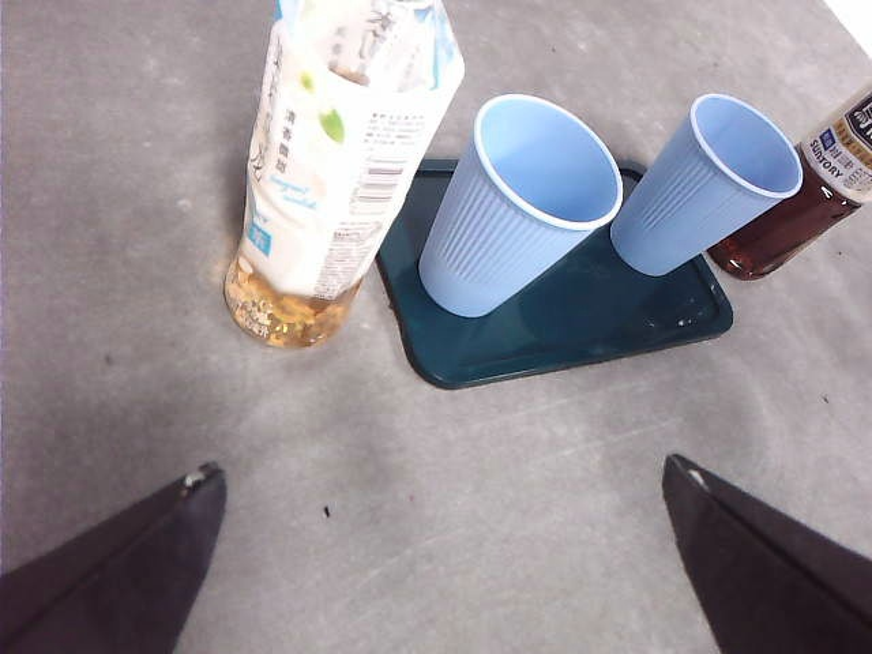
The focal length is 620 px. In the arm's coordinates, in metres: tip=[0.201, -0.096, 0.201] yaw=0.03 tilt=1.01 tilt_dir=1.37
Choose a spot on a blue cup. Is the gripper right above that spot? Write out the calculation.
Blue cup: at (534, 184)
Spot straight below the gripper: (297, 636)
Error right in the picture ≈ 0.094 m
Error up in the picture ≈ 0.234 m
Picture right, in the arm's axes = (cos(yaw), sin(yaw)) = (cos(0.03), sin(0.03)) = (1.000, 0.030)
Picture up, in the arm's axes = (-sin(yaw), cos(yaw)) = (-0.030, 1.000)
Move = error right * picture right + error up * picture up = 0.094 * (1.000, 0.030) + 0.234 * (-0.030, 1.000) = (0.087, 0.237) m
Goal = tip + move = (0.201, -0.096) + (0.087, 0.237) = (0.288, 0.141) m
Length of the move = sqrt(0.087^2 + 0.237^2) = 0.252 m
Lined up (within 0.02 m)? 0.252 >= 0.02, so no
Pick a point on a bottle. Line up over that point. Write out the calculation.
Bottle: at (837, 150)
Spot straight below the gripper: (297, 636)
Error right in the picture ≈ 0.307 m
Error up in the picture ≈ 0.298 m
Picture right, in the arm's axes = (cos(yaw), sin(yaw)) = (cos(0.03), sin(0.03)) = (1.000, 0.030)
Picture up, in the arm's axes = (-sin(yaw), cos(yaw)) = (-0.030, 1.000)
Move = error right * picture right + error up * picture up = 0.307 * (1.000, 0.030) + 0.298 * (-0.030, 1.000) = (0.298, 0.307) m
Goal = tip + move = (0.201, -0.096) + (0.298, 0.307) = (0.499, 0.211) m
Length of the move = sqrt(0.298^2 + 0.307^2) = 0.428 m
Lined up before the move (within 0.02 m)? 0.428 >= 0.02, so no
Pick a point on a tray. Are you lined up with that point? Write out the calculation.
Tray: at (592, 312)
Spot straight below the gripper: (297, 636)
Error right in the picture ≈ 0.175 m
Error up in the picture ≈ 0.212 m
Picture right, in the arm's axes = (cos(yaw), sin(yaw)) = (cos(0.03), sin(0.03)) = (1.000, 0.030)
Picture up, in the arm's axes = (-sin(yaw), cos(yaw)) = (-0.030, 1.000)
Move = error right * picture right + error up * picture up = 0.175 * (1.000, 0.030) + 0.212 * (-0.030, 1.000) = (0.169, 0.217) m
Goal = tip + move = (0.201, -0.096) + (0.169, 0.217) = (0.370, 0.121) m
Length of the move = sqrt(0.169^2 + 0.217^2) = 0.275 m
Lined up (within 0.02 m)? 0.275 >= 0.02, so no
